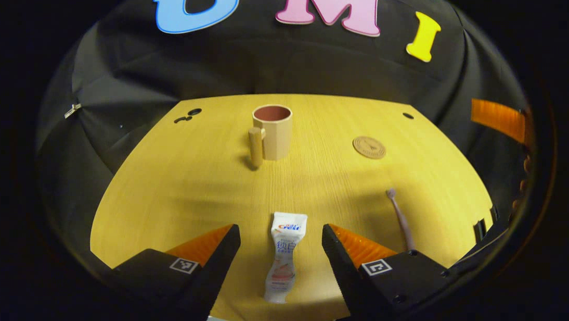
depth from camera for the spot at <355, 216>
Answer: 10.0 in.
Camera distance of the beige cup located at <273, 130>?
Answer: 11.8 in.
The white toothpaste tube located at <284, 256> or the wooden desk located at <185, 181>: which one is farther away from the camera?
Answer: The wooden desk.
is the pale toothbrush located at <400, 217> nearer to camera compared to the spot at <145, 143>
(yes/no)
Answer: Yes.
